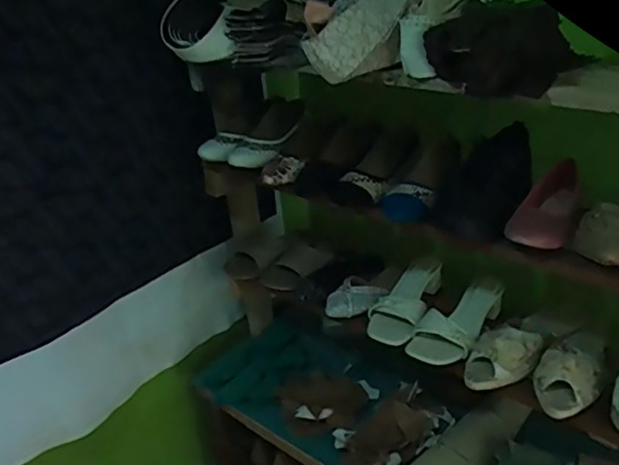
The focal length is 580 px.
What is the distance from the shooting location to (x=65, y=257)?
1044 millimetres

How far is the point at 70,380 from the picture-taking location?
1.11 metres

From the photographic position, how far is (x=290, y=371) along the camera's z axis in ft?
4.26

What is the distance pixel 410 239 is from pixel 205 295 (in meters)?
0.49

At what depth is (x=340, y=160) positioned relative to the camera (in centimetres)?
99.8

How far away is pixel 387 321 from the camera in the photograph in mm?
1018

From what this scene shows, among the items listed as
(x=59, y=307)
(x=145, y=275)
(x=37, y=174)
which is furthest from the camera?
(x=145, y=275)

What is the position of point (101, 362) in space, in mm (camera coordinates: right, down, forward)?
(-414, 258, 1153)

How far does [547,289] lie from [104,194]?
0.81 m

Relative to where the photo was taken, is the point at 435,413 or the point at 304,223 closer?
the point at 435,413

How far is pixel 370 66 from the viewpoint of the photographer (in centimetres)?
79.9

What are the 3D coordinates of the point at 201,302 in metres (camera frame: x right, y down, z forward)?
(-0.251, 0.162, 1.352)

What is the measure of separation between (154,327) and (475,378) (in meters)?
0.69

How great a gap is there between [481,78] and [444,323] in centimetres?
43.8

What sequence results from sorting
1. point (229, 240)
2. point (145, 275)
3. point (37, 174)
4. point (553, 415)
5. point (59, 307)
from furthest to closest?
point (229, 240) > point (145, 275) > point (59, 307) > point (37, 174) > point (553, 415)

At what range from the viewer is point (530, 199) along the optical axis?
2.839 ft

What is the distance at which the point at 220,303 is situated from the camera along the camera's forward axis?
1.40 m

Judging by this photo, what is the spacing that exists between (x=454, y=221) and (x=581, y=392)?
0.982 ft

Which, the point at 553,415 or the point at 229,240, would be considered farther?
the point at 229,240

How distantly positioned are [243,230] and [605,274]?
0.79m

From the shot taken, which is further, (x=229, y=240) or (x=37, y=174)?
(x=229, y=240)

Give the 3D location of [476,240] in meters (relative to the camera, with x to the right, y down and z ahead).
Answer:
(0.230, 0.011, 0.802)

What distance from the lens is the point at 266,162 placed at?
40.11 inches
